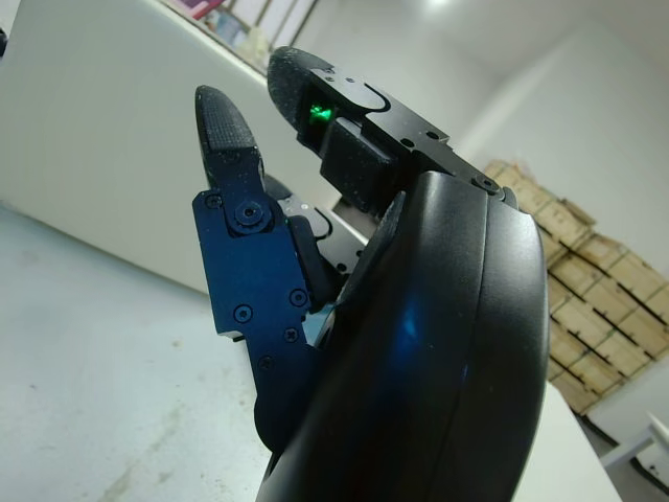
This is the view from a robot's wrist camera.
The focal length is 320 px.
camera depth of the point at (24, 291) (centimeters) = 16.6
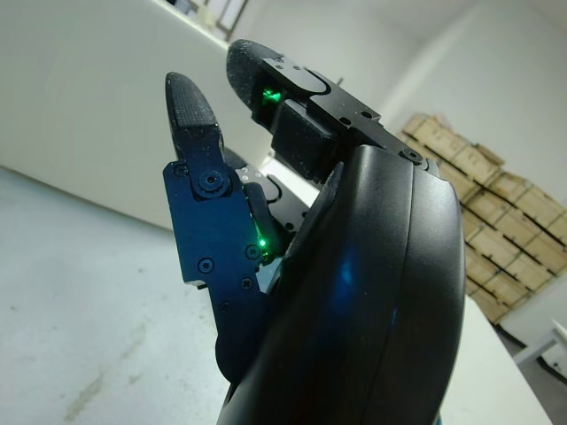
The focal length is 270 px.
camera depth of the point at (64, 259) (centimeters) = 17.7
